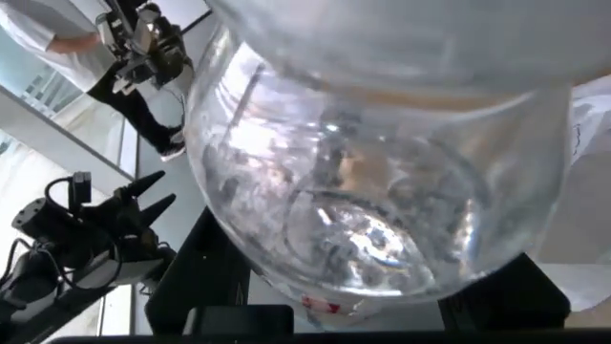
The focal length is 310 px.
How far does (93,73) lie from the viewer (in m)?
2.836

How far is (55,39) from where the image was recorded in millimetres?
2547

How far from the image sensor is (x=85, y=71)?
2817 millimetres

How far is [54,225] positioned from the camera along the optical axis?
531mm

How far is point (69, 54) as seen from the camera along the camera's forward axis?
105.56 inches
